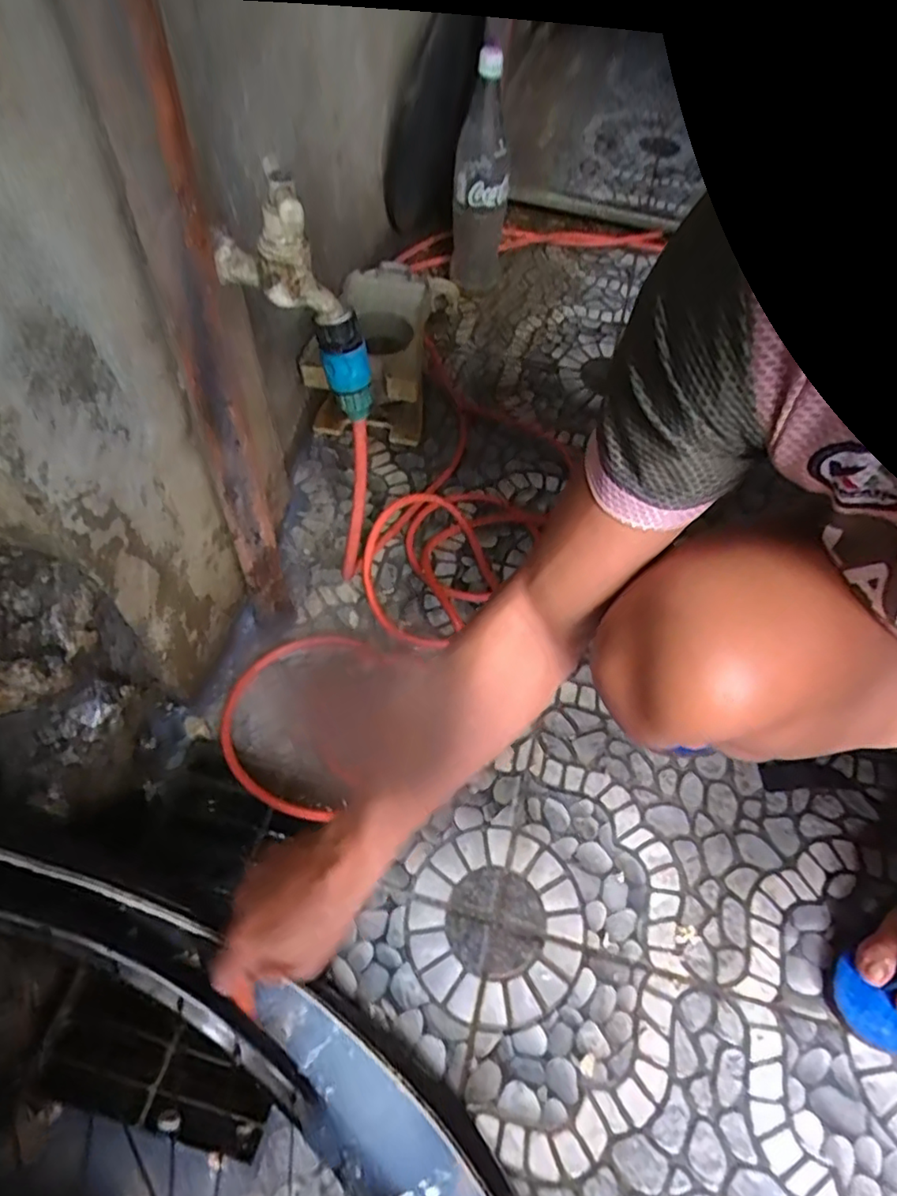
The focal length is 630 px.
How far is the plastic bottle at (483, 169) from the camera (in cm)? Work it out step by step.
Opposite edges: (486, 44), (477, 295)
Physical span ≈ 38.3 cm
Span in pixels = √((486 - 477)² + (295 - 44)²) = 251 px
Depth = focal length · physical span / span in pixels = 630 · 38.3 / 251 = 96.1 cm
